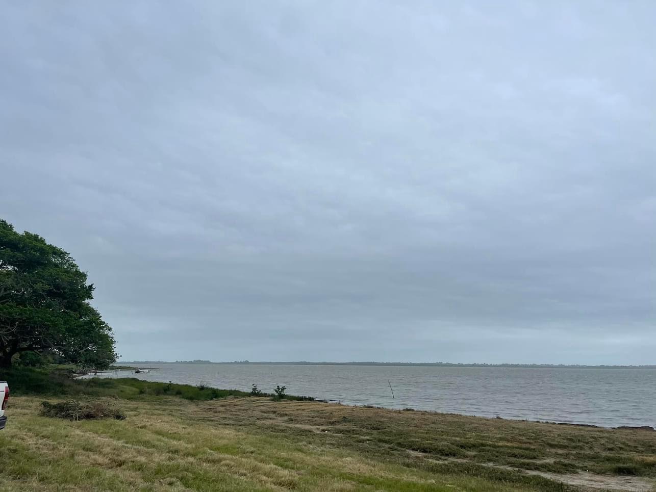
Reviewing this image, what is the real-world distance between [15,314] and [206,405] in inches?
597

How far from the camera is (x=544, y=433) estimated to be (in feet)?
83.1

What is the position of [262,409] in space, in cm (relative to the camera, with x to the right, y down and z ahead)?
(-488, 1224, 3553)

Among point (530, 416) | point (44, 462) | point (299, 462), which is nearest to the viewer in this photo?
point (44, 462)

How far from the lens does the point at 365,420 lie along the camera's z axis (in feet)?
92.4

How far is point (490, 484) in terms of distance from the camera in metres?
13.5

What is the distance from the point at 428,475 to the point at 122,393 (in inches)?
1204

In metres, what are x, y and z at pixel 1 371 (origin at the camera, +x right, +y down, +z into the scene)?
(-21.46, 8.25, 31.17)

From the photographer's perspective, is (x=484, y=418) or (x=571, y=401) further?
(x=571, y=401)

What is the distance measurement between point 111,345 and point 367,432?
21.3 metres

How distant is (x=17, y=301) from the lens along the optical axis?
30.8 meters

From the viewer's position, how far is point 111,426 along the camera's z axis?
56.5 feet

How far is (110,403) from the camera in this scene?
26328 mm

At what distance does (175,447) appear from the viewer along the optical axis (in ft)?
45.4

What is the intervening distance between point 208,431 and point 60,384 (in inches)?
761

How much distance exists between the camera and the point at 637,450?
21203mm

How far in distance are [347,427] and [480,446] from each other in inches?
297

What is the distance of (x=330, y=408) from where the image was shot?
3709 centimetres

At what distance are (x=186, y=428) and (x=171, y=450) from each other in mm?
6073

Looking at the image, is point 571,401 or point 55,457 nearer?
point 55,457

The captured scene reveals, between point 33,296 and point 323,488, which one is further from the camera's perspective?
point 33,296

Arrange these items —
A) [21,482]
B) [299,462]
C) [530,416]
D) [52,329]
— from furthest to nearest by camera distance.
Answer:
1. [530,416]
2. [52,329]
3. [299,462]
4. [21,482]

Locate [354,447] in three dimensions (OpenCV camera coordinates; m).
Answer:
(1.07, 8.24, 19.33)
